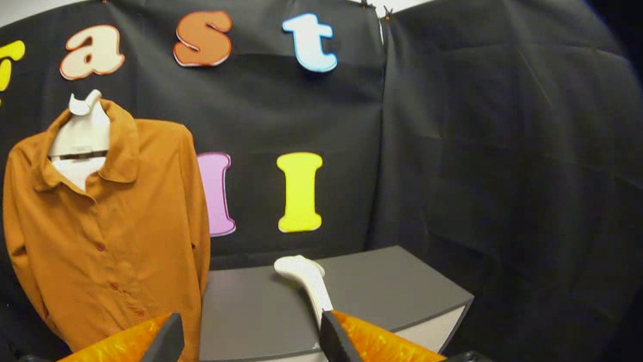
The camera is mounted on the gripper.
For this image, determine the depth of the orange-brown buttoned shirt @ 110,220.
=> 39.8 centimetres
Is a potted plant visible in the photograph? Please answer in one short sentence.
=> No, there is no potted plant visible.
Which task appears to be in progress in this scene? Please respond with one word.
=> Hanging
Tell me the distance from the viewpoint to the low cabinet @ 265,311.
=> 46.9 centimetres
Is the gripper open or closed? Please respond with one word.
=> Open
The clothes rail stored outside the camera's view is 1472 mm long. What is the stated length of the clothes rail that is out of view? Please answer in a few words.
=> 1472 mm
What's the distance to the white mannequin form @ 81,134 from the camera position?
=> 37.8 centimetres
